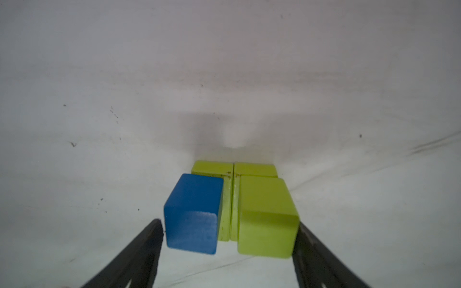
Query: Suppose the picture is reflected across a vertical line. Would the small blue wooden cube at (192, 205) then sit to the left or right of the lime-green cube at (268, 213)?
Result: right
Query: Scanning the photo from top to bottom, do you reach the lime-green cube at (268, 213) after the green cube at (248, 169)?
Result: yes
